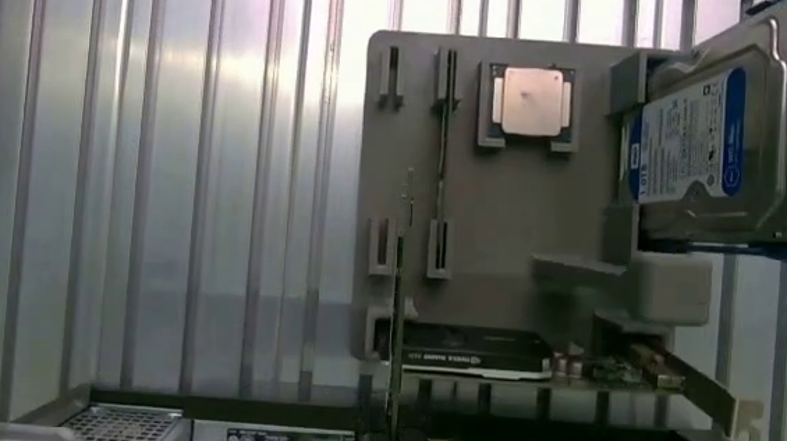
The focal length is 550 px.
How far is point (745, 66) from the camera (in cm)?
24.3
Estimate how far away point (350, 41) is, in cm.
36.5
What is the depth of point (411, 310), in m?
0.331
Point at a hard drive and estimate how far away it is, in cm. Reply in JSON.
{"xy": [712, 152], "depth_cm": 26.1}
